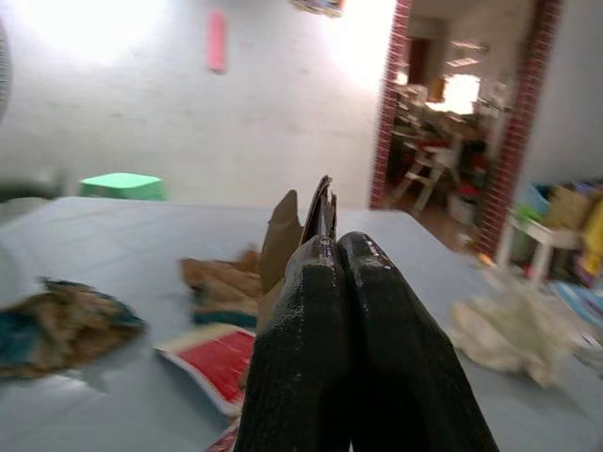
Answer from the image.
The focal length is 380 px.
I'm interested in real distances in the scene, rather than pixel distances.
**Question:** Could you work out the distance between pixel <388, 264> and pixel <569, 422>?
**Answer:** Around 35.4 cm

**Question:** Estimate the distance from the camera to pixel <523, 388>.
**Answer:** Around 35.1 cm

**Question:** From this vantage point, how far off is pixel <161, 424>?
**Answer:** Around 28.0 cm

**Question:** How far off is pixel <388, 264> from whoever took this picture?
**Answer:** Around 7.7 cm

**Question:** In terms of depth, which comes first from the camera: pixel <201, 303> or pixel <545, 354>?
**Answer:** Pixel <545, 354>

